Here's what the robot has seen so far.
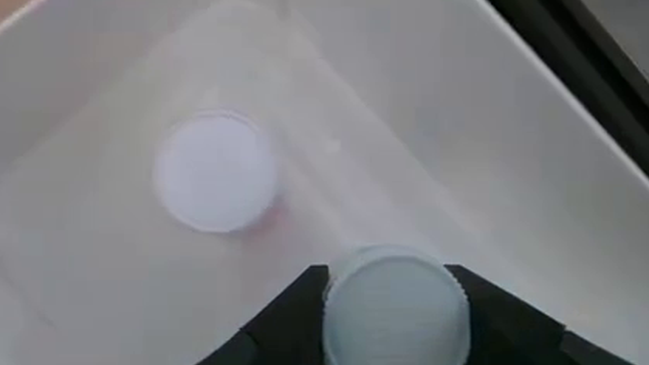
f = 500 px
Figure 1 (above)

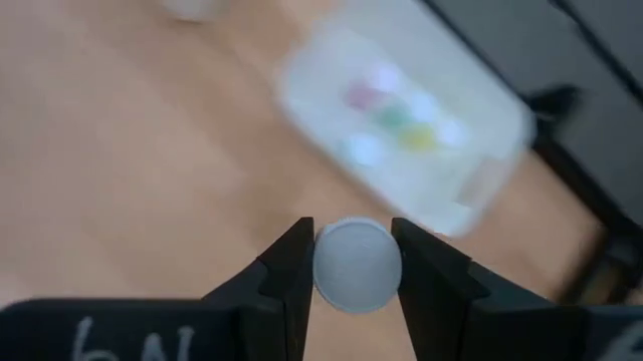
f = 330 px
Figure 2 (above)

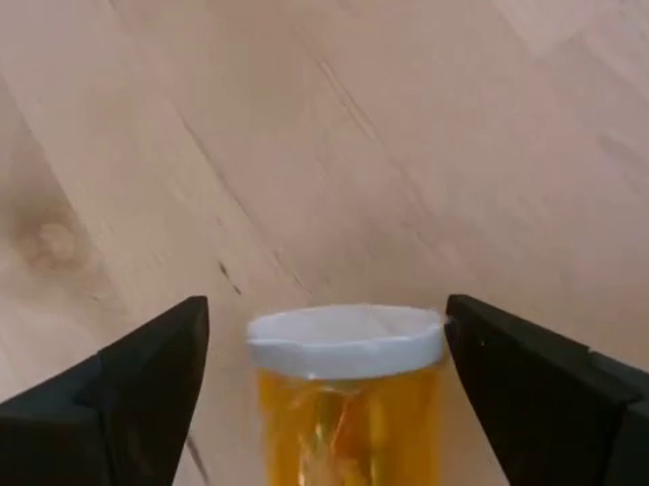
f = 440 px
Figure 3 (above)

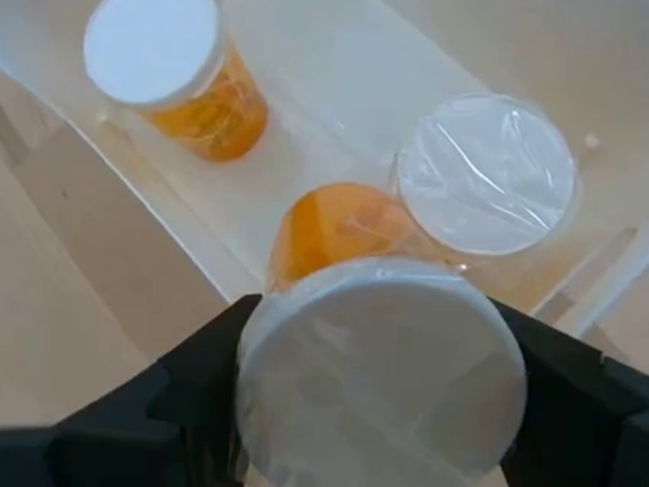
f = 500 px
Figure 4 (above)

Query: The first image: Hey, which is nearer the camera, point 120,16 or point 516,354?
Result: Point 516,354.
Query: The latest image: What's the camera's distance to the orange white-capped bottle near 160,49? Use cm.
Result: 14.7 cm.
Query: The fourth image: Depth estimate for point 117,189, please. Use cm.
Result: 22.2 cm.
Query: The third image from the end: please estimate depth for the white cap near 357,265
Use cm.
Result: 9.3 cm.
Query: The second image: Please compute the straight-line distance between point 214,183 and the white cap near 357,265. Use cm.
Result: 23.4 cm.
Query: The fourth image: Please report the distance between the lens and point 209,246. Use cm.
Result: 20.8 cm.
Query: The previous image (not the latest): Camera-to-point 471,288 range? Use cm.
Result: 12.3 cm.
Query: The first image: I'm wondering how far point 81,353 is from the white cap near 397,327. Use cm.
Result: 12.1 cm.
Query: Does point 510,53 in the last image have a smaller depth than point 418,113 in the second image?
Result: Yes.
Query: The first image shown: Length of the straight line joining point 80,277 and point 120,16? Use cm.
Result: 8.2 cm.
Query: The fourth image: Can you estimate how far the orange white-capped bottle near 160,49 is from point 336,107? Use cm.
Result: 8.4 cm.
